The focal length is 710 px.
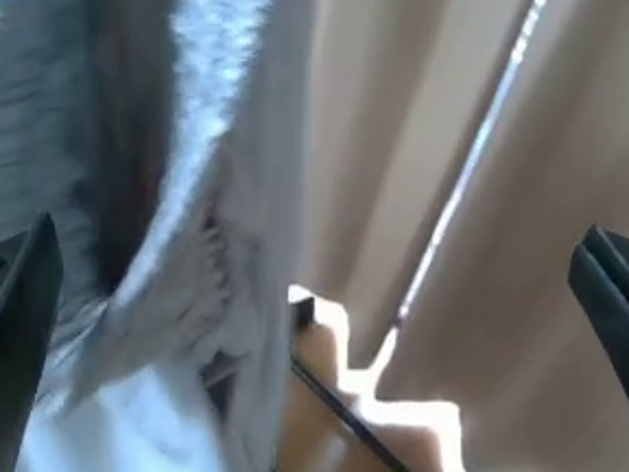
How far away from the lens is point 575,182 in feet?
2.43

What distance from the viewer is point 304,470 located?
3.562 ft

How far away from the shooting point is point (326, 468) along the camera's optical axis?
3.583 feet

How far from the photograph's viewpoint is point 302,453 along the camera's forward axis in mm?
1103

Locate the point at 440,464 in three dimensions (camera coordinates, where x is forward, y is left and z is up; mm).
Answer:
(1117, -198, -362)

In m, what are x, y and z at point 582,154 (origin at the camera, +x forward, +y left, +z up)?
(0.718, -0.261, 0.079)

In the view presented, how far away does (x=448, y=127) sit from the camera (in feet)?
2.56

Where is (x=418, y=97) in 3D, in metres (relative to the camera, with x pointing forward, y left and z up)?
(0.777, -0.109, 0.147)

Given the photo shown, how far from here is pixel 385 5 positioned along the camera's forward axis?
0.76 meters

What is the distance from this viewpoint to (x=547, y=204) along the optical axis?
2.552ft

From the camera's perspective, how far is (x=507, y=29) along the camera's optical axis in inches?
27.07

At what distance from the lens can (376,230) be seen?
3.208 ft

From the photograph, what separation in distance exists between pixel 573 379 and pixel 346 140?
0.41m

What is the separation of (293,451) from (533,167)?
597 mm

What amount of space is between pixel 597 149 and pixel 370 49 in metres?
0.27
